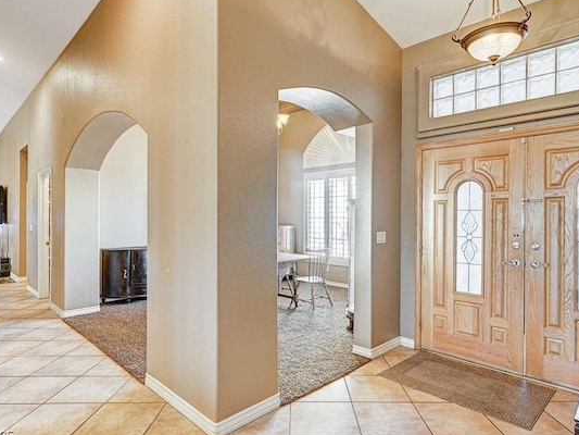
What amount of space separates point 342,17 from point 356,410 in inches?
131

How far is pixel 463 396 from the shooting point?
291 cm

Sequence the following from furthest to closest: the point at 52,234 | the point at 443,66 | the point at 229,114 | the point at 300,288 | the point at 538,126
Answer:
the point at 300,288 > the point at 52,234 > the point at 443,66 > the point at 538,126 > the point at 229,114

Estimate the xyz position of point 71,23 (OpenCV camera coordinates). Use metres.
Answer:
(-2.72, -2.42, 4.74)

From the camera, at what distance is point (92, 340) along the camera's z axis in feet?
14.1

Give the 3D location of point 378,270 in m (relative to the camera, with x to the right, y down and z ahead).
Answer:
(0.91, 0.54, 3.79)

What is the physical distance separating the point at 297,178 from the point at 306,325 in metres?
4.00

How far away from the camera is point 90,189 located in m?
5.46

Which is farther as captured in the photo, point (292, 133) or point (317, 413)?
point (292, 133)

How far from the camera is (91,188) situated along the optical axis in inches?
216

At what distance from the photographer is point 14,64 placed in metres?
5.95

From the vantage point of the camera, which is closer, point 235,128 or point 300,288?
point 235,128

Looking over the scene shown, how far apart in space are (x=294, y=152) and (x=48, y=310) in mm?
5253

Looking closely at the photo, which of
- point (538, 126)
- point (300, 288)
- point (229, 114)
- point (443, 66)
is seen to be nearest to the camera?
point (229, 114)

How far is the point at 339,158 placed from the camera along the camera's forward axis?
24.4 ft

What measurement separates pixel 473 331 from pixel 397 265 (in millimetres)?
955

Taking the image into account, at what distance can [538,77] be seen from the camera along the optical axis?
3.17 m

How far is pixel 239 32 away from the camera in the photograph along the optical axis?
2.54 meters

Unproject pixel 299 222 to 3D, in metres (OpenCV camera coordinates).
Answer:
(0.22, 0.11, 8.09)

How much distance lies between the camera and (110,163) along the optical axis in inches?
258

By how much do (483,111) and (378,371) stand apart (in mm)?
2607

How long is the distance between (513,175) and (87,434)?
3866 mm
